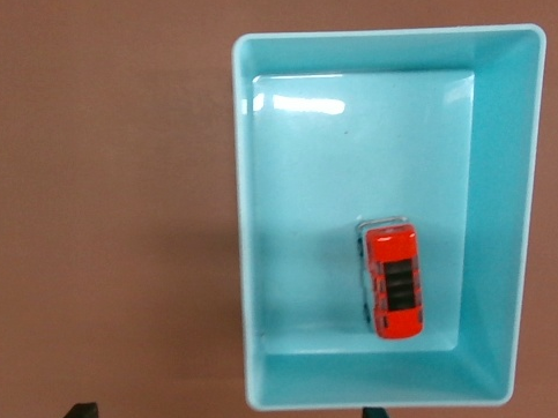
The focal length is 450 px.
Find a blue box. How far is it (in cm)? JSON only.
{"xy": [362, 126], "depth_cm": 44.8}
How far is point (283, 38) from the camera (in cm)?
34.4
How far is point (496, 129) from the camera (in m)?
0.403
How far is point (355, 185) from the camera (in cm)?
46.0
